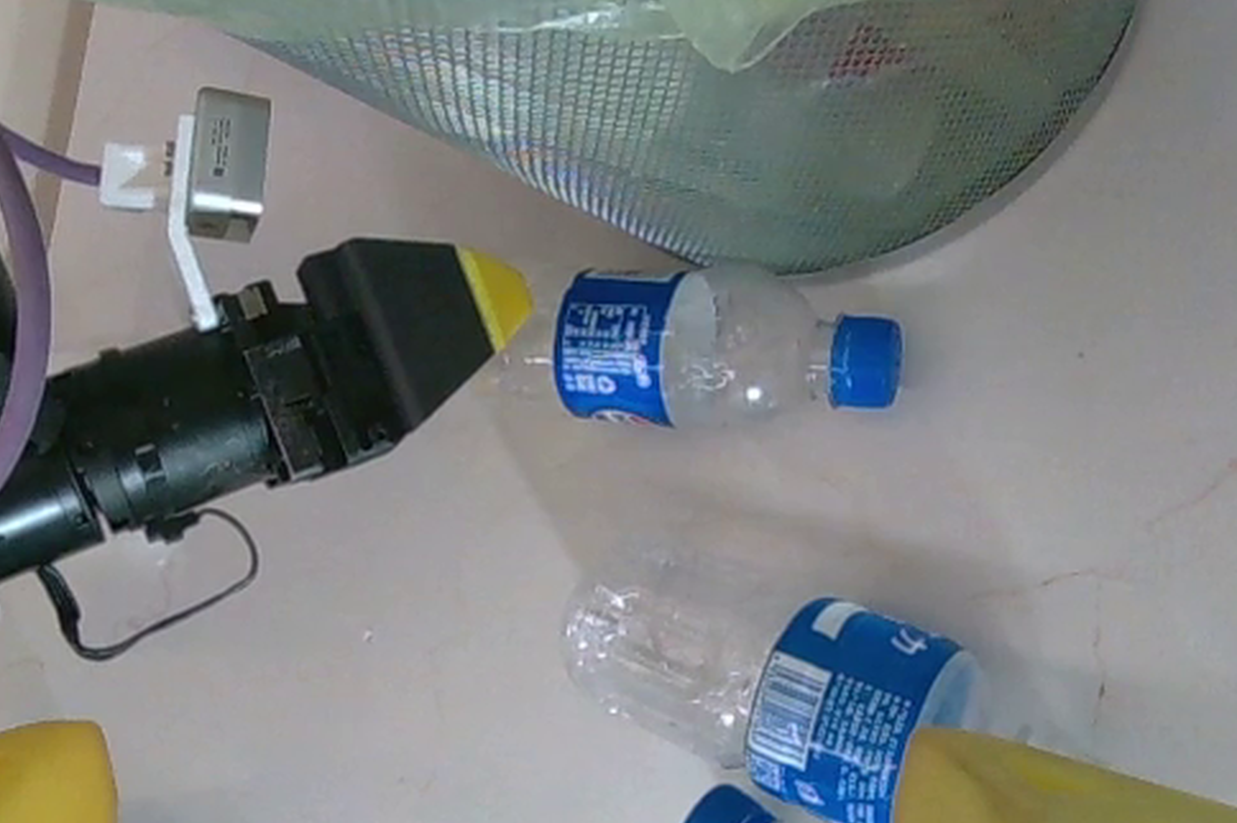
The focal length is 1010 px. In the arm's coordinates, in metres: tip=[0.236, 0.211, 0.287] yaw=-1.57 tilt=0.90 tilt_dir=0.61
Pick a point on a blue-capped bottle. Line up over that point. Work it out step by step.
Blue-capped bottle: at (714, 346)
Spot straight below the gripper: (1021, 693)
Error right in the picture ≈ -0.074 m
Error up in the picture ≈ 0.113 m
Picture right, in the arm's axes = (cos(yaw), sin(yaw)) = (cos(-1.57), sin(-1.57)) = (0.001, -1.000)
Picture up, in the arm's axes = (-sin(yaw), cos(yaw)) = (1.000, 0.001)
Move = error right · picture right + error up · picture up = -0.074 · (0.001, -1.000) + 0.113 · (1.000, 0.001) = (0.113, 0.074) m
Goal = tip + move = (0.236, 0.211) + (0.113, 0.074) = (0.349, 0.285) m
Length of the move = √(0.113² + 0.074²) = 0.135 m
Lined up before moving (within 0.02 m)? 0.135 ≥ 0.02, so no
